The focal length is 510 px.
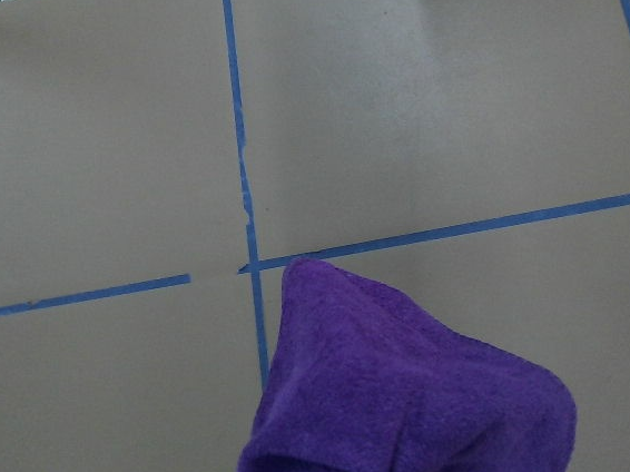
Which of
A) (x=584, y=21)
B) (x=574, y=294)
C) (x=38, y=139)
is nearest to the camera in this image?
(x=574, y=294)

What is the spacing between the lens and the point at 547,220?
1.551 feet

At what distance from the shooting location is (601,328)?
44.8 centimetres

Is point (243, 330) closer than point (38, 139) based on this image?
Yes

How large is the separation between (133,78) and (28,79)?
14.4 cm

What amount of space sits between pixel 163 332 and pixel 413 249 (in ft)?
0.896

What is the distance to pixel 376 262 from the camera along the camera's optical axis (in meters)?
0.504

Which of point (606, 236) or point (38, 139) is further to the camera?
point (38, 139)

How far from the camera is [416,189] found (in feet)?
1.658

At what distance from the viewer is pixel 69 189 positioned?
0.597m

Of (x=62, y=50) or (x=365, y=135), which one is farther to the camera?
(x=62, y=50)

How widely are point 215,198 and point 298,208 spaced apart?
0.094 m

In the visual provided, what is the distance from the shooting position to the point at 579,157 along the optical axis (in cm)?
47.5

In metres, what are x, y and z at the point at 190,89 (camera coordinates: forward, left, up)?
(0.582, 0.140, 0.165)

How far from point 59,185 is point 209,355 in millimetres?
271

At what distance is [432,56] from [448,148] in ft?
0.329

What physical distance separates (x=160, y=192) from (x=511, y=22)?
406 mm

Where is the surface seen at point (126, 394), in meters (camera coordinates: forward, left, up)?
(0.541, 0.196, -0.165)

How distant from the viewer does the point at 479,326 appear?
472mm

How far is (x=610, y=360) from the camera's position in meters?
0.442

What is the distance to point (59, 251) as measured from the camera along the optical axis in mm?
588

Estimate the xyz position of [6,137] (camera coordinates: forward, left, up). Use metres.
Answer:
(0.630, 0.374, 0.119)

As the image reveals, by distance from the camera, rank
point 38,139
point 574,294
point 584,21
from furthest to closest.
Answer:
point 38,139 > point 584,21 > point 574,294
